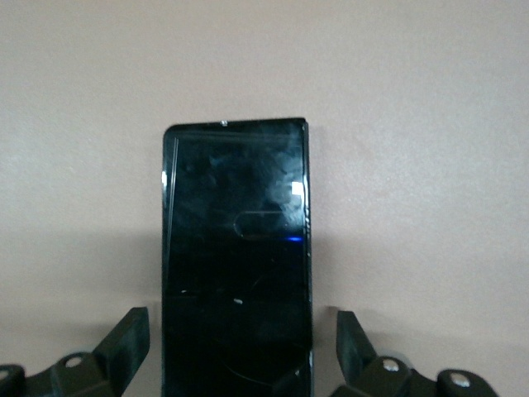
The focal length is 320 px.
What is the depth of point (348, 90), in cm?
16.1
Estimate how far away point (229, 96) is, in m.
0.168
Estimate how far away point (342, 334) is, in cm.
13.4
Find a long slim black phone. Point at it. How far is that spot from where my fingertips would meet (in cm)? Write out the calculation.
Where the fingertips would meet: at (245, 316), depth ≈ 16.4 cm
Long slim black phone: at (237, 326), depth ≈ 14.0 cm
Ahead = object depth - fingertip depth = 14.0 - 16.4 = -2.4 cm
Right of the fingertips ≈ -0.2 cm
Down from the fingertips ≈ -0.4 cm
Straight-line distance = sqrt(ahead^2 + right^2 + down^2) = sqrt((-2.4)^2 + (-0.2)^2 + (-0.4)^2) = 2.4 cm
